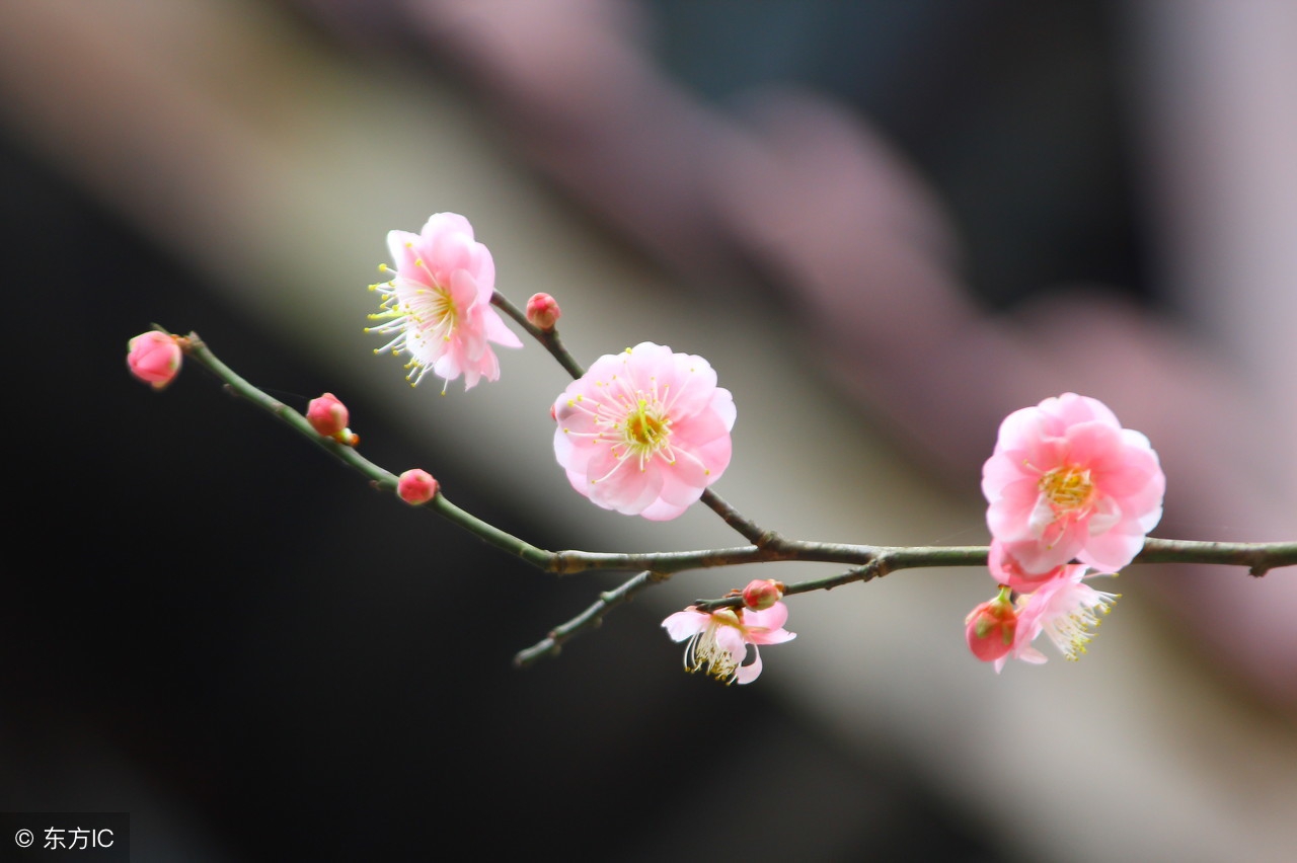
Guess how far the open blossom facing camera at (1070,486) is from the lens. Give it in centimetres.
15.5 cm
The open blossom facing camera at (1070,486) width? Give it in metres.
0.024 m
